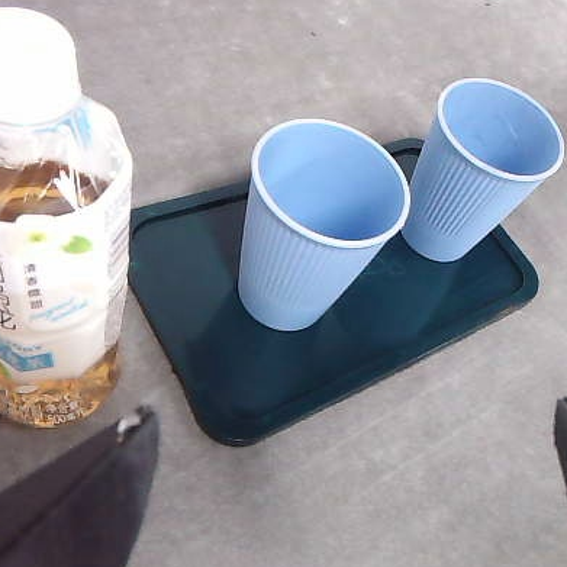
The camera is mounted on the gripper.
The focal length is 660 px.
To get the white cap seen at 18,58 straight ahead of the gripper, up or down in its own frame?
up

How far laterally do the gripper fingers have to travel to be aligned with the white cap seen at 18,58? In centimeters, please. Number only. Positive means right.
-10

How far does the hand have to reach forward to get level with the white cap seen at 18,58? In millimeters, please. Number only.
94

